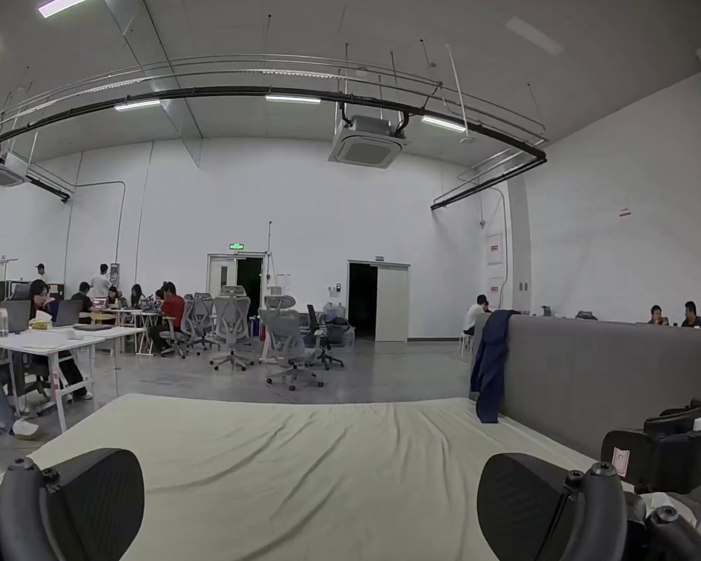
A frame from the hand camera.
- pixel x=172, y=550 distance from lens: 36 cm
- viewer distance to pixel x=148, y=329: 431 cm
- farther item, pixel x=74, y=403 vs pixel x=425, y=134: pixel x=425, y=134
- distance from camera to pixel x=419, y=528: 55 cm
- distance camera to pixel x=453, y=263: 840 cm
- viewer distance to pixel x=76, y=155: 588 cm
- distance pixel x=74, y=403 to pixel x=172, y=550: 259 cm
